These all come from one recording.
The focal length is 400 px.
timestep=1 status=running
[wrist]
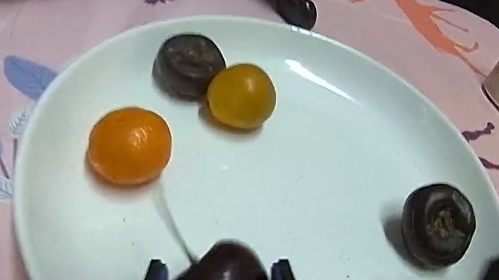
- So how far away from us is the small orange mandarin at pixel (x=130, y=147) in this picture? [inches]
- 6.5 inches
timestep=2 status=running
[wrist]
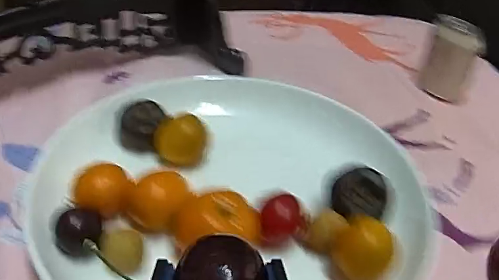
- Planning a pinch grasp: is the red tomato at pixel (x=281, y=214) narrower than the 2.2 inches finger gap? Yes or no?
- yes
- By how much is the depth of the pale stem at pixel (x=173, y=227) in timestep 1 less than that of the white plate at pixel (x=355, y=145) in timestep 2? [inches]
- 4.7 inches
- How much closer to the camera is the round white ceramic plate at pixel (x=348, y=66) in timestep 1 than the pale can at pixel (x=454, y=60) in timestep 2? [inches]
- 4.7 inches
